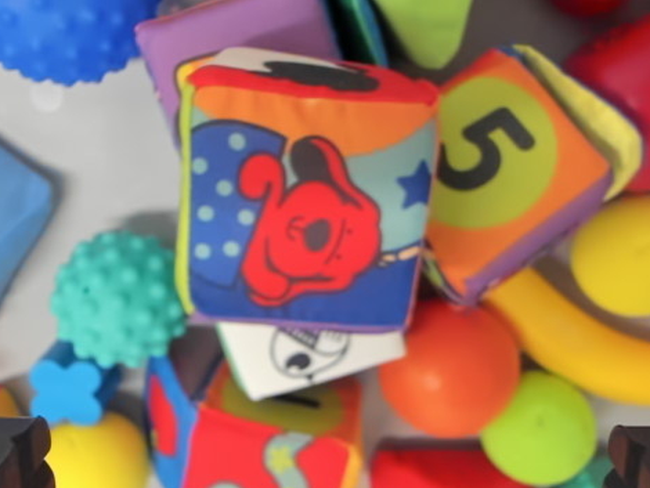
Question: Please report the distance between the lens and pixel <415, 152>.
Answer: 0.208 meters

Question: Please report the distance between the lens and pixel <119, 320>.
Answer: 0.333 meters

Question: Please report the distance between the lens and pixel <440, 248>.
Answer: 0.283 meters

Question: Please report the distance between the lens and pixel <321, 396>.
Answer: 0.370 meters

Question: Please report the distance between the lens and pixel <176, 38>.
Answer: 0.279 meters

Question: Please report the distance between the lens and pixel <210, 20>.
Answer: 0.277 meters

